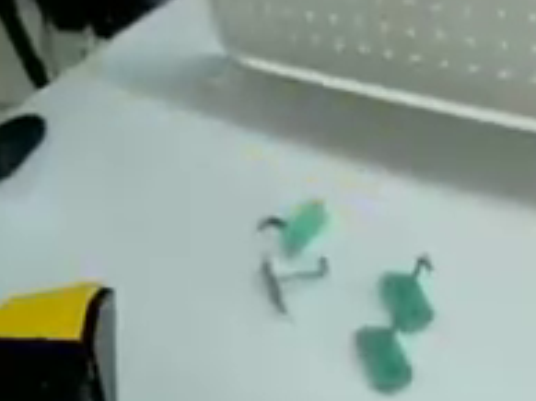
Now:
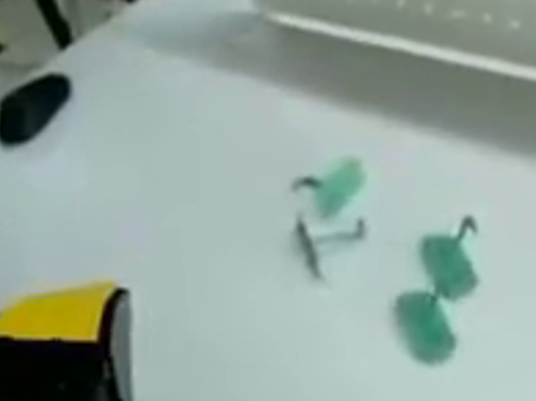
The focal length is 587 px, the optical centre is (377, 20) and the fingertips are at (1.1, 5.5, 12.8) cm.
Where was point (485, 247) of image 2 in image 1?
[439, 284]
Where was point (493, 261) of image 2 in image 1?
[447, 297]
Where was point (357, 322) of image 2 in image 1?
[320, 355]
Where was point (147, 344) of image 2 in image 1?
[131, 349]
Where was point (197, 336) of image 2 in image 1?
[169, 367]
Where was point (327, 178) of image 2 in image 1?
[291, 218]
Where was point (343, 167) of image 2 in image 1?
[307, 208]
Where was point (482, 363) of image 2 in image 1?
[441, 394]
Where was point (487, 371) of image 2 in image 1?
out of view
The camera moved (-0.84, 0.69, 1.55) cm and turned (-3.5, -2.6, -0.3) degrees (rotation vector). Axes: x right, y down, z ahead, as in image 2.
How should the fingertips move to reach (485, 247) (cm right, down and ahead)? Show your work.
In image 1: (439, 284)
Lens distortion: too large to triangulate
Depth ≈ 32.5 cm
Right of the camera ≈ 6.4 cm
Down from the camera ≈ 13.4 cm
Offset = (right, down, depth) - fingertips = (6.4, 13.4, 32.5) - (1.1, 5.5, 12.8) = (5.3, 7.9, 19.7) cm
Between the fingers? no
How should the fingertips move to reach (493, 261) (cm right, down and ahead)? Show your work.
In image 1: (447, 297)
Lens distortion: too large to triangulate
Depth ≈ 31.7 cm
Right of the camera ≈ 6.7 cm
Down from the camera ≈ 14.0 cm
Offset = (right, down, depth) - fingertips = (6.7, 14.0, 31.7) - (1.1, 5.5, 12.8) = (5.6, 8.5, 18.9) cm
Between the fingers? no
